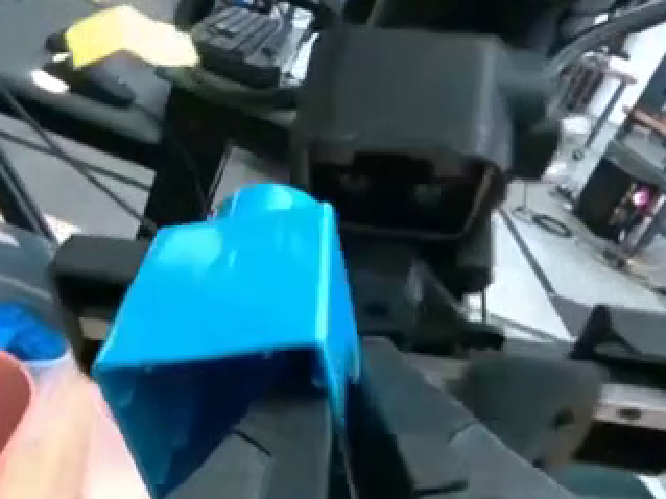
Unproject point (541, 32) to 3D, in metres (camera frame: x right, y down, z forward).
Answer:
(0.060, -0.063, 0.206)

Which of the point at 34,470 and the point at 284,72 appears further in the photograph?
the point at 284,72

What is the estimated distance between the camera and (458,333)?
189 millimetres

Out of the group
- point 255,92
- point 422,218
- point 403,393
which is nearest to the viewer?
point 403,393

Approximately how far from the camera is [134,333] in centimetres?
9.3

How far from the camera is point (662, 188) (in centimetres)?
472.8

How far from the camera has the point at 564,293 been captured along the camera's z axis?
3.755m

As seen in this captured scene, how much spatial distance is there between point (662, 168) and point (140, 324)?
5294 mm

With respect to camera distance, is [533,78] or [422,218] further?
[422,218]

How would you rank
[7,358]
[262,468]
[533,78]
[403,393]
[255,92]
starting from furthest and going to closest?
[255,92] → [7,358] → [533,78] → [403,393] → [262,468]

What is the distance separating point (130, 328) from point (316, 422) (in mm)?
33

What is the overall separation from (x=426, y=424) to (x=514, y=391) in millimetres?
95

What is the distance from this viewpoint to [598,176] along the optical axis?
5044 mm

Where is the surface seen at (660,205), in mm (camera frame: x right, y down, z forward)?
(2146, -285, 4762)

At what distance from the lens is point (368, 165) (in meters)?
0.170

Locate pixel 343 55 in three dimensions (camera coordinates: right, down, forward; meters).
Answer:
(0.002, -0.048, 0.170)

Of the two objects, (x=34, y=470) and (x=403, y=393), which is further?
(x=34, y=470)

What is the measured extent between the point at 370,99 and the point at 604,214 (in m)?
5.105

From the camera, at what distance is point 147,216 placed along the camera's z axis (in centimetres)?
89.6

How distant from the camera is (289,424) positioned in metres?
0.077

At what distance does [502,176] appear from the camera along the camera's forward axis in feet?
0.541

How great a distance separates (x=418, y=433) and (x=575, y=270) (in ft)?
14.121

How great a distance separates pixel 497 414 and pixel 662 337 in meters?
0.047
